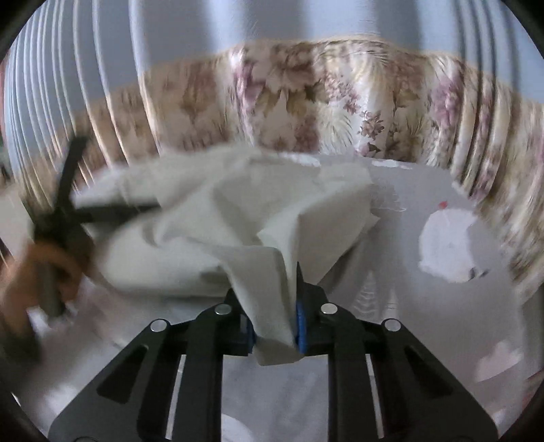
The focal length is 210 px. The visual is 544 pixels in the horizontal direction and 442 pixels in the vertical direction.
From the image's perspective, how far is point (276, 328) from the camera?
77 mm

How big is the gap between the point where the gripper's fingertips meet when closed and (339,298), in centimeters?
6.8

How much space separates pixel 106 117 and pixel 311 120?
0.677 m

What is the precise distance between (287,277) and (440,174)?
38.8 cm

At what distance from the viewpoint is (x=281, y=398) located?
0.100 meters

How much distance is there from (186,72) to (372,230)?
1.741ft

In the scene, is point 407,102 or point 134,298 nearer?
point 134,298

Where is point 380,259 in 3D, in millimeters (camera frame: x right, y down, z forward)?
(105, 41, 183)

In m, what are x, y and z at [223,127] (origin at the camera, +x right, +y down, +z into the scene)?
(-0.138, -0.252, 0.533)

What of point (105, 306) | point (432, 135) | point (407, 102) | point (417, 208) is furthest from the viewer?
point (407, 102)

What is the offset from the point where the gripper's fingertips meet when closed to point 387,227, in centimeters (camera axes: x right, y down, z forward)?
(13.0, -2.6, 8.5)

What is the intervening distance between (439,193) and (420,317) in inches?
8.82

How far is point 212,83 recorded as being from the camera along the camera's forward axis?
44.6cm

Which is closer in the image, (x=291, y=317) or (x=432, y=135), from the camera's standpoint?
(x=291, y=317)

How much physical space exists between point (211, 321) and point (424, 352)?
0.079 m

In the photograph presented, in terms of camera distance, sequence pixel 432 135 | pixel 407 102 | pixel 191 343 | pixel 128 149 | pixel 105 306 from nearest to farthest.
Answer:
pixel 191 343, pixel 105 306, pixel 432 135, pixel 407 102, pixel 128 149

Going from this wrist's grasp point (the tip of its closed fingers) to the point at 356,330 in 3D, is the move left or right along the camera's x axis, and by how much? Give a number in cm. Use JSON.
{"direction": "right", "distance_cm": 2.9}

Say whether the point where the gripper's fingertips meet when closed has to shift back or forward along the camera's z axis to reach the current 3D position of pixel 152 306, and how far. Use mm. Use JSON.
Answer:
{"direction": "forward", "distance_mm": 33}

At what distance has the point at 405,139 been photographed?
0.432m

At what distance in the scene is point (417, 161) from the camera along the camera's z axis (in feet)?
1.347

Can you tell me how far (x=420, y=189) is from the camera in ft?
0.872

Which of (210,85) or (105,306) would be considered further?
(210,85)

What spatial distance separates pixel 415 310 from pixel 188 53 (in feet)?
2.049

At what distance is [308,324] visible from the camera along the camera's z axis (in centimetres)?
7.3

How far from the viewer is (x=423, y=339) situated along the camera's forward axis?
0.114m

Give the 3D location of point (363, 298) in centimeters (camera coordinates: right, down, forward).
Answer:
(7.6, 6.7, 15.6)

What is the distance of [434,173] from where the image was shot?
301 millimetres
